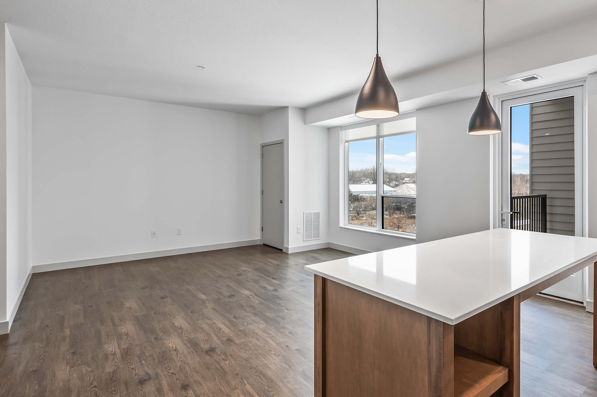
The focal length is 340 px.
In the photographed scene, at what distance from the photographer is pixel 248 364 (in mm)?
2528

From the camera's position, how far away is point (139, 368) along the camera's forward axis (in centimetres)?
255

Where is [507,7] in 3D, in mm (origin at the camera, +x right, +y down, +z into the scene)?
(1617, -1475, 2423)

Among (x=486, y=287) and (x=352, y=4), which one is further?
(x=352, y=4)

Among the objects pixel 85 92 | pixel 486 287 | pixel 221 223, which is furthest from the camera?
pixel 221 223

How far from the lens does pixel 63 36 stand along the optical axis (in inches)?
134

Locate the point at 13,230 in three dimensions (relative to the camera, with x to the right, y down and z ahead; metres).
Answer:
(-2.70, 0.30, 3.60)

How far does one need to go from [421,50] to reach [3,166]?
13.0 feet

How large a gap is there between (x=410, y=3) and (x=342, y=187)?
420cm

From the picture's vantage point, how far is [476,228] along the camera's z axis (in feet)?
13.3

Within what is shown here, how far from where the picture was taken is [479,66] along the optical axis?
3.36m

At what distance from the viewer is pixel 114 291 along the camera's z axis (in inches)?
173

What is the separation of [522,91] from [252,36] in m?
2.99

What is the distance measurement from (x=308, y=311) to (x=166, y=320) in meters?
1.34

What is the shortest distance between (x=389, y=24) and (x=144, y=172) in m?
4.80

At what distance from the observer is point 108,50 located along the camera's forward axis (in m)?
3.74

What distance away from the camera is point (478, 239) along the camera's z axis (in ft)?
8.02

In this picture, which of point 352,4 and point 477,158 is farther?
point 477,158

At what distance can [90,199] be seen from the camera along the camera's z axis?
568 centimetres

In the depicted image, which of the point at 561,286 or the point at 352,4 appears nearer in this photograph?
the point at 352,4

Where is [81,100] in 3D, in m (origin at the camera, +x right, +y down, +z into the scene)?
(-3.26, -1.51, 5.56)

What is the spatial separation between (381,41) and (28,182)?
15.9ft

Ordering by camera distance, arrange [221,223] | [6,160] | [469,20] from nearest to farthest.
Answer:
[469,20] < [6,160] < [221,223]
